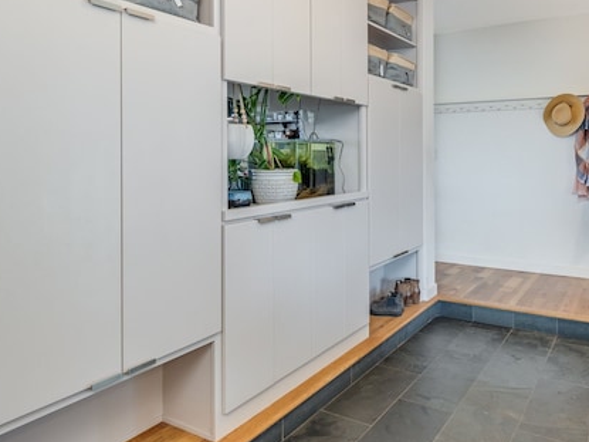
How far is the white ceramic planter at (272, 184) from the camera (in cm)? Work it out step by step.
Opposite edges: (251, 186), (299, 186)
Actual size ≈ 22.2 cm
Size in the image = 299 - 251 = 48 px
Focal length ≈ 470 px
Distance from the camera = focal length * actual size / size in the image = 470 * 22.2 / 48 = 217.4 cm
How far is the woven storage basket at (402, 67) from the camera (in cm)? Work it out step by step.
Opposite edges: (399, 53), (399, 83)
Actual size ≈ 21.1 cm
Size in the image = 83 - 53 = 30 px
Distance from the camera = focal length * actual size / size in the image = 470 * 21.1 / 30 = 330.6 cm
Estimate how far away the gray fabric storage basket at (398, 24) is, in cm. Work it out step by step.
Opposite edges: (391, 3), (412, 40)
Actual size ≈ 29.9 cm
Size in the image = sqrt((412 - 391)^2 + (40 - 3)^2) = 43 px
Distance from the camera = focal length * actual size / size in the image = 470 * 29.9 / 43 = 326.8 cm
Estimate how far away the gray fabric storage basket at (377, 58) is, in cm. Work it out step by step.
Opposite edges: (377, 46), (377, 76)
Actual size ≈ 18.9 cm
Size in the image = 76 - 46 = 30 px
Distance from the camera = focal length * actual size / size in the image = 470 * 18.9 / 30 = 296.1 cm
